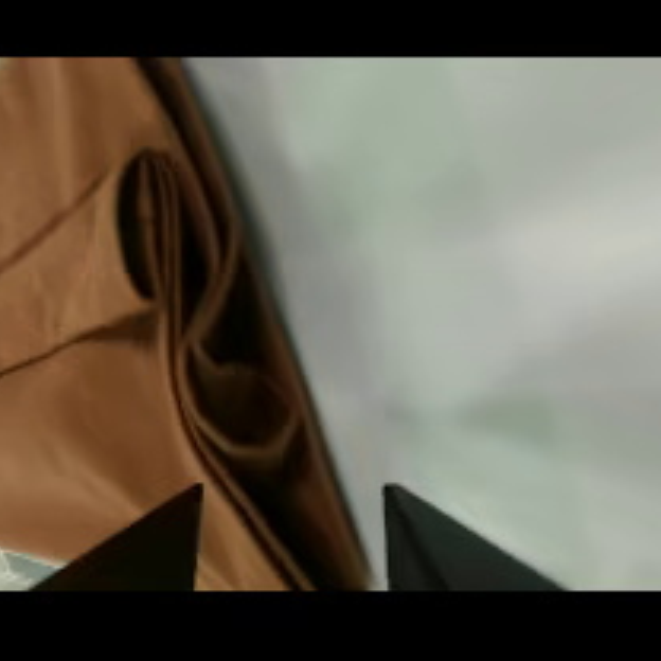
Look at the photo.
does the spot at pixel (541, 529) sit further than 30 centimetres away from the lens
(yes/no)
No.
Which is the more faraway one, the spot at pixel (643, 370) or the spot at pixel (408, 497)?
The spot at pixel (408, 497).
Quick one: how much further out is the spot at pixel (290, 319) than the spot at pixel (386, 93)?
4.2 centimetres.
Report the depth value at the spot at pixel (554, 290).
14.4 centimetres.
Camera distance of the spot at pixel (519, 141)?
14.0 centimetres.
